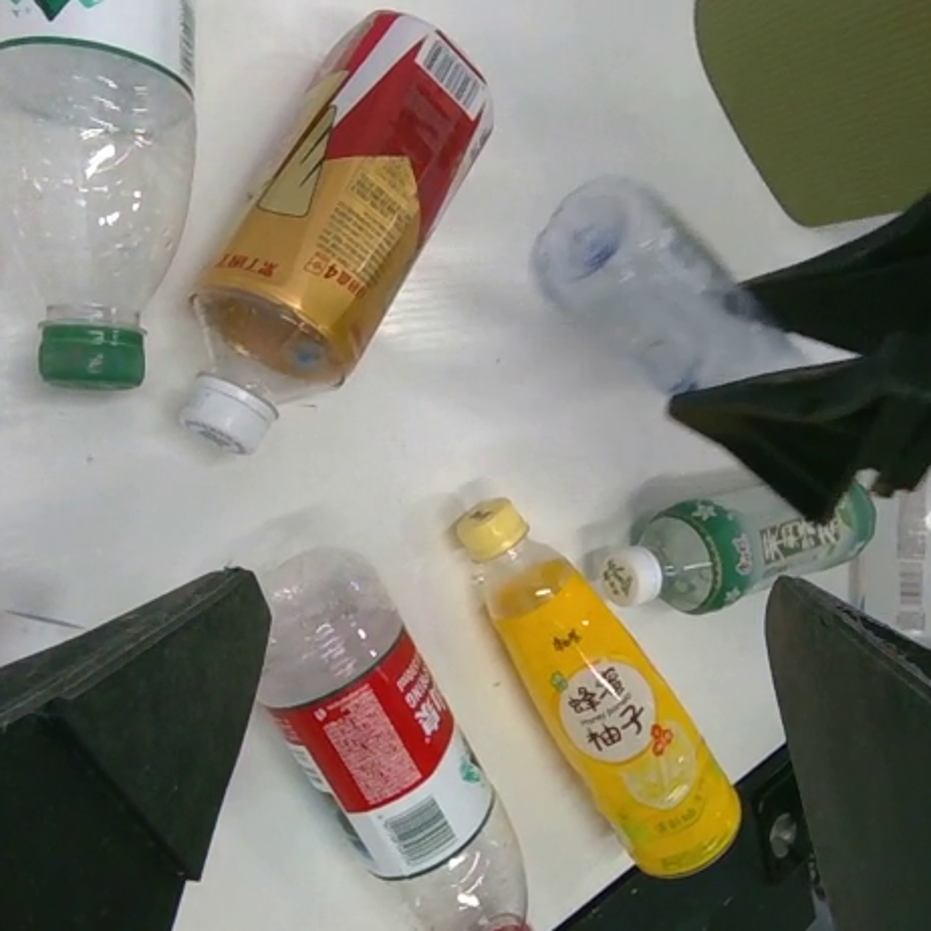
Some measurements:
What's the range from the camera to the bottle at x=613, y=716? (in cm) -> 42.0 cm.
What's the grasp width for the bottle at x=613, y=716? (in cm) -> 5.9 cm.
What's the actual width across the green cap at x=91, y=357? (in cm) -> 2.1 cm.
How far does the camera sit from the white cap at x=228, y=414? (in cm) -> 31.0 cm.
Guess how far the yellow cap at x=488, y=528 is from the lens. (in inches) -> 15.9 in.
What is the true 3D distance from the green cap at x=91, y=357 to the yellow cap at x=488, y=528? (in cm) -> 18.3 cm.
